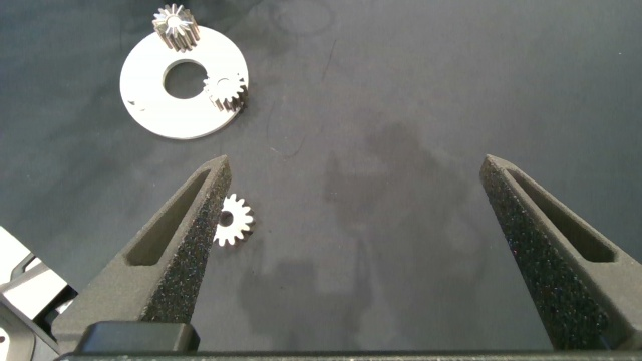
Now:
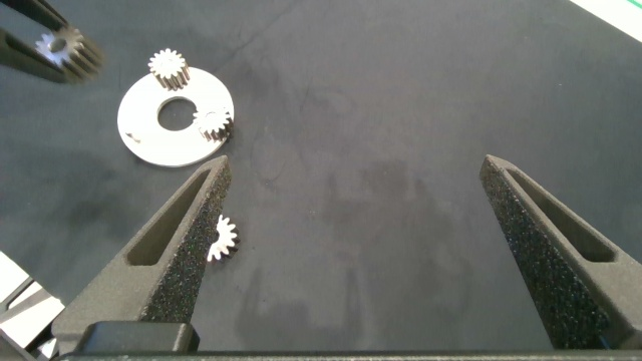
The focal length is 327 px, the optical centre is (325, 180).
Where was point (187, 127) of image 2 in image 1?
[196, 95]
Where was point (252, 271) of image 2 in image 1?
[268, 255]
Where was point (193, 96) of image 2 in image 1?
[202, 59]
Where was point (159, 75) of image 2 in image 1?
[165, 34]
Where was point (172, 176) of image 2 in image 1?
[180, 150]
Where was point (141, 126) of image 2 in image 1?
[146, 93]
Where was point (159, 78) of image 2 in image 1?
[165, 38]
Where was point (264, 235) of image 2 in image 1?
[281, 216]
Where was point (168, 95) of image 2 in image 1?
[174, 58]
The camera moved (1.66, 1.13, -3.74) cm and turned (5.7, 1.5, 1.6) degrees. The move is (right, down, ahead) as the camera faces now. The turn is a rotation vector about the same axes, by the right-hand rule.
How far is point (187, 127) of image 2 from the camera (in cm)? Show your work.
Match in image 1: (196, 95)
Lens distortion: small
Corrected for the turn = (196, 95) rotated by (-5.7, -1.5, -1.6) degrees = (187, 132)
Disparity in y = 132 - 127 = 5 px, too small to triangulate
Depth by eye ≈ 40.8 cm
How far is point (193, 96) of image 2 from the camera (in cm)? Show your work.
Match in image 1: (202, 59)
Lens distortion: small
Corrected for the turn = (202, 59) rotated by (-5.7, -1.5, -1.6) degrees = (193, 97)
Disparity in y = 97 - 96 = 1 px, too small to triangulate
Depth by eye ≈ 41.5 cm
